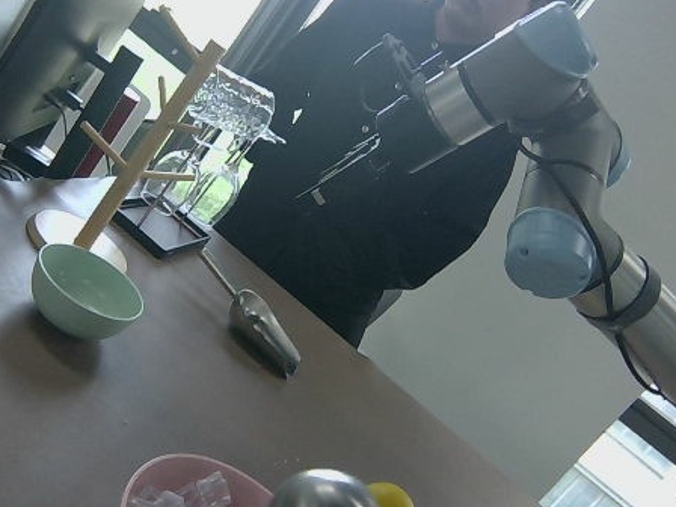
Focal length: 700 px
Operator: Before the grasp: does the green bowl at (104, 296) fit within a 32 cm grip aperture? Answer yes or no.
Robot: yes
